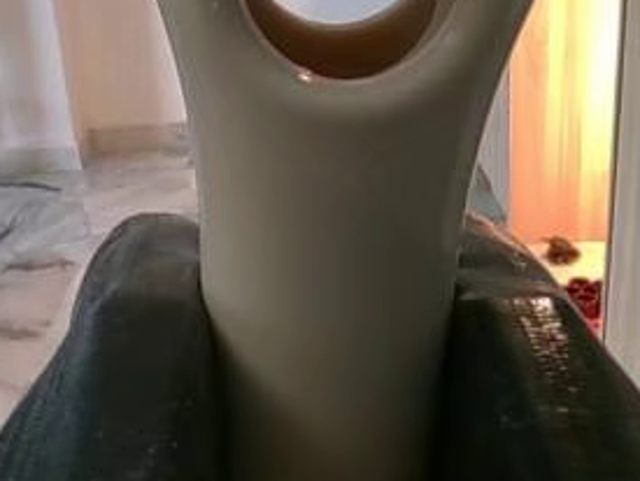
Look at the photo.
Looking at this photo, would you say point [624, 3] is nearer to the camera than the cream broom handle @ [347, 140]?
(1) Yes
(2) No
2

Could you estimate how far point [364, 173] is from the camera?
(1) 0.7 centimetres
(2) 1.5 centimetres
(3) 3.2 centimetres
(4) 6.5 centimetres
4

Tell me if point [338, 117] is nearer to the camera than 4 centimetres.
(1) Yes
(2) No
2

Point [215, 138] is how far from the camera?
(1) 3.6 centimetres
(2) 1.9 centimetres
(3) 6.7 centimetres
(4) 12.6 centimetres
3

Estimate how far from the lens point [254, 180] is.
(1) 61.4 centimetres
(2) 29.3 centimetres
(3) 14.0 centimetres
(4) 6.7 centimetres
4

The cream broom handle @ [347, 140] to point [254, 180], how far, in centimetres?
0.7 centimetres

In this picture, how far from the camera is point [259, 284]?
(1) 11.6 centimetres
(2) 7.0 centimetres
2

